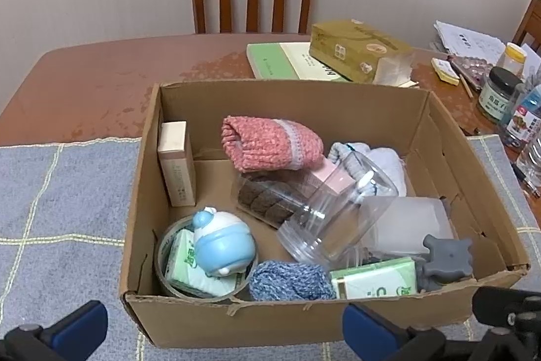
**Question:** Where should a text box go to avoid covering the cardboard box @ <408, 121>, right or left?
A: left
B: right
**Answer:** A

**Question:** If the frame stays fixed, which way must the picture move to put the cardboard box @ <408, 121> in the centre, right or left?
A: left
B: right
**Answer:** A

